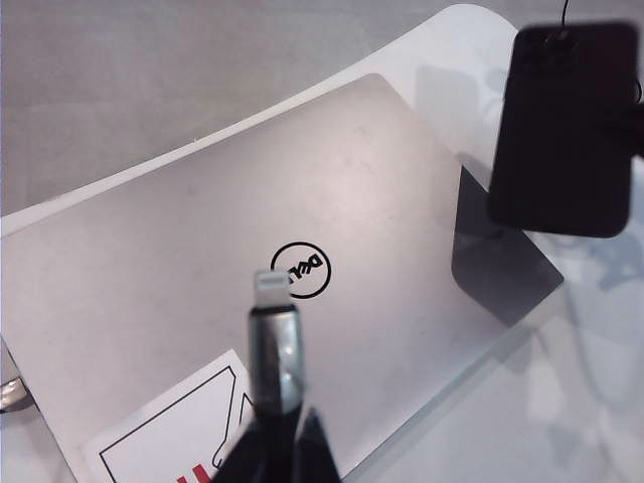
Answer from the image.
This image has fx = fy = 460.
Estimate the camera's range to pixel (204, 40). Tell me briefly. About 130.9 cm from the camera.
Can you tell how far pixel (503, 253) is from the camera? Tell me briefly. Looks like 33.8 cm.
How far do you reckon pixel (162, 52) is from pixel (525, 324)? Tell me briefly. It comes to 124.6 cm.
Estimate the distance that separates pixel (503, 253) and pixel (64, 378). Tell me briefly. The distance is about 29.4 cm.
Given pixel (477, 301) and pixel (162, 52), return the one closer to the camera. Tell me briefly. Pixel (477, 301), I think.
If you stretched a string from pixel (477, 301) straight to pixel (353, 283), how long would it be? Tell me briefly. Somewhere around 8.8 cm.
Need the farther of pixel (353, 283) and pixel (64, 378) from the camera. Tell me briefly. Pixel (353, 283) sits farther back.
